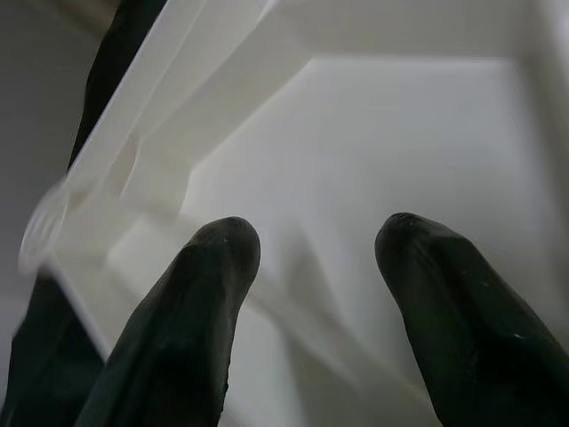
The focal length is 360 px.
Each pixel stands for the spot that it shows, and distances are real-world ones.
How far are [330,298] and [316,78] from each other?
4.13 inches

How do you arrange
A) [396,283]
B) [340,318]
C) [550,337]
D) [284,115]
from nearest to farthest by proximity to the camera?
[550,337] → [396,283] → [340,318] → [284,115]

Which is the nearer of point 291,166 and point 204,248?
point 204,248

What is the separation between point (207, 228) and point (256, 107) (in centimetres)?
11.5

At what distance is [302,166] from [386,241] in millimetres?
81

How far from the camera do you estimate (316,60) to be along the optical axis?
175 mm

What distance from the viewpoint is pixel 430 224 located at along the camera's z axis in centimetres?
8.3

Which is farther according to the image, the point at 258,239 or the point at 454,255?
the point at 258,239

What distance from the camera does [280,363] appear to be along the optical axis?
0.439 ft

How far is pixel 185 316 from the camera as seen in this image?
61 millimetres

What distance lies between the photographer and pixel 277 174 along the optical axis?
0.178m

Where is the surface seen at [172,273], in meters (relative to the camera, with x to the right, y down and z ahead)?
(-0.022, 0.012, 0.071)

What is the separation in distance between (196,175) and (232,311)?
144 millimetres

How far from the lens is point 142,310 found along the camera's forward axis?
65mm

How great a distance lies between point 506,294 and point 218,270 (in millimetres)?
52

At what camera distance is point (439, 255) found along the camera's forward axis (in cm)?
7.1

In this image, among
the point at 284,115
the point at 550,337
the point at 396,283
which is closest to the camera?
the point at 550,337

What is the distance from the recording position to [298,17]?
15.3cm

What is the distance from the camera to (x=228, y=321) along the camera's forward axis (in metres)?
0.080

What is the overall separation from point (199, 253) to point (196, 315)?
0.048ft

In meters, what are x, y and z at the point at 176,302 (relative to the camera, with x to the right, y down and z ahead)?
(-0.019, 0.015, 0.063)

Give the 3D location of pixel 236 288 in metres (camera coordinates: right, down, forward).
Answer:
(-0.012, 0.018, 0.084)

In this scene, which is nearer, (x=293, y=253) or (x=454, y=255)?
(x=454, y=255)
